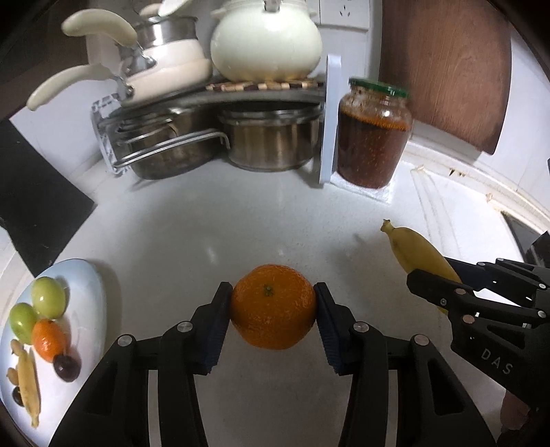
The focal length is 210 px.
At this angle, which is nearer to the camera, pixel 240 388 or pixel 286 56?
pixel 240 388

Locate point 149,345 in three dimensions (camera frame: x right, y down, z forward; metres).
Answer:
(-0.050, 0.045, 0.066)

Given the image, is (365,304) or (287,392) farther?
(365,304)

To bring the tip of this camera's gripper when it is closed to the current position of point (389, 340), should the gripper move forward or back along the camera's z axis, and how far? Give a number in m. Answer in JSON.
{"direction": "back", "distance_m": 0.061}

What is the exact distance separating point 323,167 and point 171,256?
0.651ft

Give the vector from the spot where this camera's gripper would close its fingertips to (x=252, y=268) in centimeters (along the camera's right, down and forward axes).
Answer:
(-1.8, -0.3, 6.0)

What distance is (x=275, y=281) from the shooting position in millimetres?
100

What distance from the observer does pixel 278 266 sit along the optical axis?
0.362ft

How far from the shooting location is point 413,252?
12.8 cm

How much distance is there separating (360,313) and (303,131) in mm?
241

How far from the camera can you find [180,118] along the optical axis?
0.255 meters

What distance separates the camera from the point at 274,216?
239mm

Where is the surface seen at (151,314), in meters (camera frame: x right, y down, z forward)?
(-0.108, 0.072, 0.156)

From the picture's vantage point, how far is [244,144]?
0.277 meters

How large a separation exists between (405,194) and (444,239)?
96 mm

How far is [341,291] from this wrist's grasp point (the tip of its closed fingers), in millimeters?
74

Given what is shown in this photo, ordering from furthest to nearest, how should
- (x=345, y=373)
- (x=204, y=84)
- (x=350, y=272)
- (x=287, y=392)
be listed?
(x=204, y=84) → (x=350, y=272) → (x=287, y=392) → (x=345, y=373)

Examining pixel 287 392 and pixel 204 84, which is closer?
pixel 287 392

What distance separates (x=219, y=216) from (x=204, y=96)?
0.150 meters

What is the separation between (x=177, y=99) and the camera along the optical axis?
213mm

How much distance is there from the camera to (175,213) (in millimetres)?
250

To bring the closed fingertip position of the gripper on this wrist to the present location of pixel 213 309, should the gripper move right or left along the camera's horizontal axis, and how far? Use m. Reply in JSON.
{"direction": "left", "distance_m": 0.026}

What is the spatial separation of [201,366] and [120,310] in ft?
0.515

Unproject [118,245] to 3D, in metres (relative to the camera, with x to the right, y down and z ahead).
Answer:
(-0.192, 0.015, 0.213)

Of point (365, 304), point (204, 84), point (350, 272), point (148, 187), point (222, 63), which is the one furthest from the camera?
point (148, 187)

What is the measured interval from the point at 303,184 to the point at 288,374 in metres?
0.233

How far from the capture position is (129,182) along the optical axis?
1.044 feet
